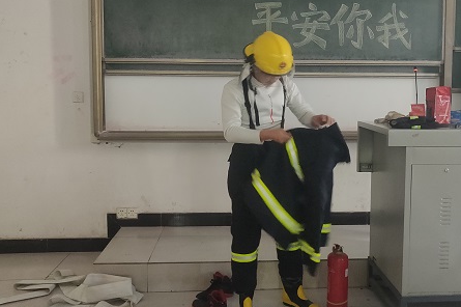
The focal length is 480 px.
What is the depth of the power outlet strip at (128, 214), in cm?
405.1
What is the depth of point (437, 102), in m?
3.083
